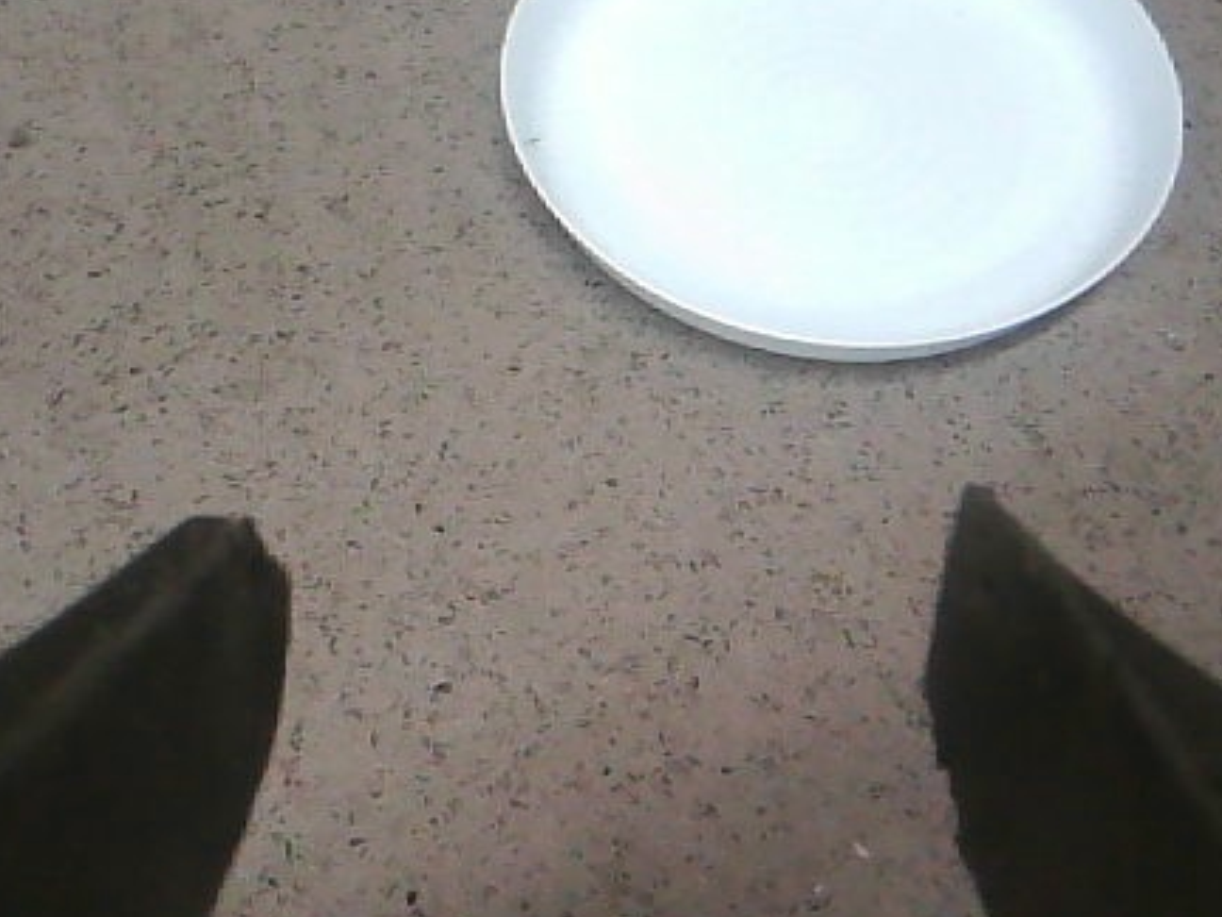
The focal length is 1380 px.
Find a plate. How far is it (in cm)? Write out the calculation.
Location: (830, 100)
Opposite edges: (504, 107), (1180, 107)
Size in the image = 1180 - 504 = 676 px
Physical size ≈ 18.1 cm
Distance from the camera = focal length · physical size / size in the image = 1380 · 18.1 / 676 = 36.9 cm
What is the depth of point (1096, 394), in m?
0.341
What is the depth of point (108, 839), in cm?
8.8
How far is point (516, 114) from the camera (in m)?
0.370
